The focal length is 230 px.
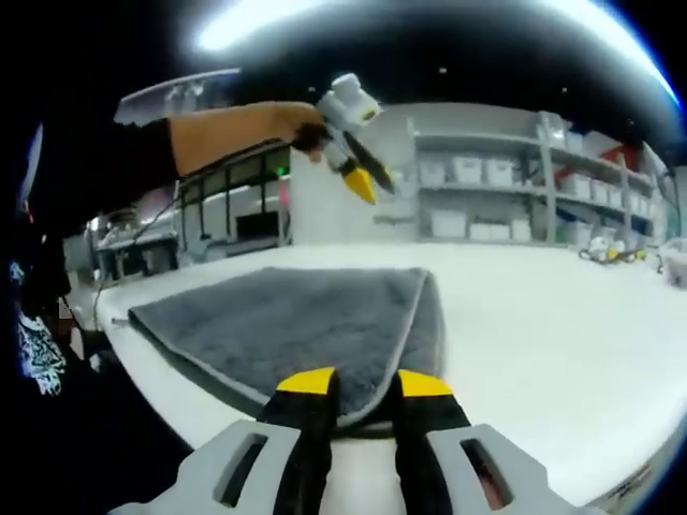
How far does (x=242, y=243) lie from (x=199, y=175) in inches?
131.91

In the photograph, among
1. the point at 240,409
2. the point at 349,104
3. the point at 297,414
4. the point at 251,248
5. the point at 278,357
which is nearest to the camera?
the point at 297,414

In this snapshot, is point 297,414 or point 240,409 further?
point 240,409

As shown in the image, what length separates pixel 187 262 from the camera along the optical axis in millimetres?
2181

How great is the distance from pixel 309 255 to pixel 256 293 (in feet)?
1.68

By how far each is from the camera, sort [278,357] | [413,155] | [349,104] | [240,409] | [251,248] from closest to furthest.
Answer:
[240,409], [278,357], [349,104], [413,155], [251,248]

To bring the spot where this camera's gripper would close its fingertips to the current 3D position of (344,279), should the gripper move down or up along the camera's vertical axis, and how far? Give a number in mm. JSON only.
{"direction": "up", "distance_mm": 38}

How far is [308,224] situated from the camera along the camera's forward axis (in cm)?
294.5

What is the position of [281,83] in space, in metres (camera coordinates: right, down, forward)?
(-0.963, -2.329, 2.026)

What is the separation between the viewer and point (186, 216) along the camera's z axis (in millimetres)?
4201

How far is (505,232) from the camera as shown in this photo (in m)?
2.12

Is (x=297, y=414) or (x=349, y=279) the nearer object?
(x=297, y=414)

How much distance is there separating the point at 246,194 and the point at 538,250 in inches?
175.48

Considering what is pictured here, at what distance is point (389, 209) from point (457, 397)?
9.388ft

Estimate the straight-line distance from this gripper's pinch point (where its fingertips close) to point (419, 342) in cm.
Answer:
4.4

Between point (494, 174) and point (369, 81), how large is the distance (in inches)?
72.95

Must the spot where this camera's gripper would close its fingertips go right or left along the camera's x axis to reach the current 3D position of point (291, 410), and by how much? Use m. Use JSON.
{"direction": "left", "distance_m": 0.035}

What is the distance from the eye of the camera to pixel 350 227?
9.825 feet

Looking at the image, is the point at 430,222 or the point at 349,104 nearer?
the point at 349,104

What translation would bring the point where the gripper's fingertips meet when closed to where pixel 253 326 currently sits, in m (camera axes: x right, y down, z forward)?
(-0.107, -0.002, 0.061)

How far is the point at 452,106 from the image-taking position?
7.593 feet

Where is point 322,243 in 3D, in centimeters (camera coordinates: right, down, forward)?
(-46.8, -33.2, 294.2)

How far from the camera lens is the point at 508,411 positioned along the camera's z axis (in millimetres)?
85

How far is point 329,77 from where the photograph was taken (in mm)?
1998

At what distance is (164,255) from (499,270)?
1.05 metres

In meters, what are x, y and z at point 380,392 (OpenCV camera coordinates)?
(0.011, 0.059, 0.097)

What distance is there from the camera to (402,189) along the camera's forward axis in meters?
2.74
